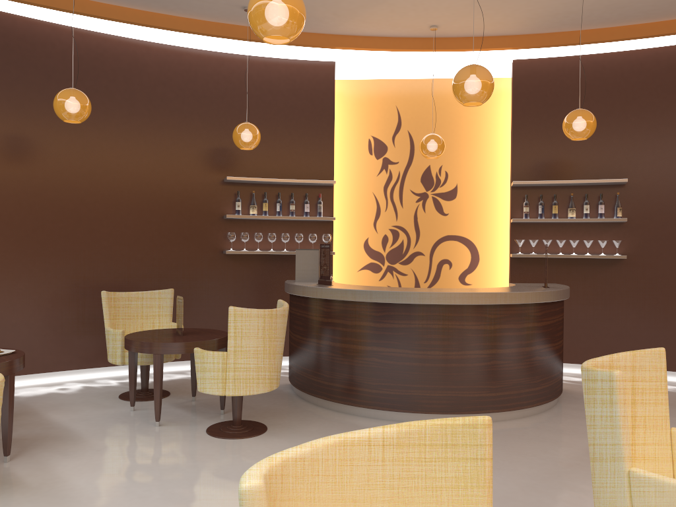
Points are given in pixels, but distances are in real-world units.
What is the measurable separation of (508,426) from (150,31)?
5567mm

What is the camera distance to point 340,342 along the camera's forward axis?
16.8 feet

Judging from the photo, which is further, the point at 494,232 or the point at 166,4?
the point at 494,232

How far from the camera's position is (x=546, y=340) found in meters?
5.21

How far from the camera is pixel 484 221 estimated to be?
7985 mm

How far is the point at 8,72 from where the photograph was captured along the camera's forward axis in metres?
5.94

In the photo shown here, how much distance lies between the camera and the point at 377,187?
8.09 meters

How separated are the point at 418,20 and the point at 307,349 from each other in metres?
3.84

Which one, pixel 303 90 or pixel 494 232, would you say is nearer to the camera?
pixel 303 90

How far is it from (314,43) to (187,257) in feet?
9.68

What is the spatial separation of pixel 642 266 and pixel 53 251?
656cm

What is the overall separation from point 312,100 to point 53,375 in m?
4.36

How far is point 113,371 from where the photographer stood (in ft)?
21.8

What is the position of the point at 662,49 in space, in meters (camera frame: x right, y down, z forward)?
(3.70, -2.32, 6.68)

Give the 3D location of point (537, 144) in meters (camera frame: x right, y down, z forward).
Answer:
(2.43, -1.33, 7.14)

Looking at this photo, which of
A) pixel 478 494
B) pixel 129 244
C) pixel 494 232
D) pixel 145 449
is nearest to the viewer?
pixel 478 494

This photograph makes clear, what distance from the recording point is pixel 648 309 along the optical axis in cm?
674

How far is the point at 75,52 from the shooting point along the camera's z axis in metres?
6.31

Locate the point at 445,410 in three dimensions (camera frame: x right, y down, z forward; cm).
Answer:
(89, 129, 483)

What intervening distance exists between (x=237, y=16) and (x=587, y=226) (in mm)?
4710

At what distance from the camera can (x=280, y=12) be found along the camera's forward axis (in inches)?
112

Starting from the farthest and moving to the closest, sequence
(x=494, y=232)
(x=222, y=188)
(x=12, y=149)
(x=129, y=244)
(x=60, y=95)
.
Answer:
(x=494, y=232), (x=222, y=188), (x=129, y=244), (x=12, y=149), (x=60, y=95)
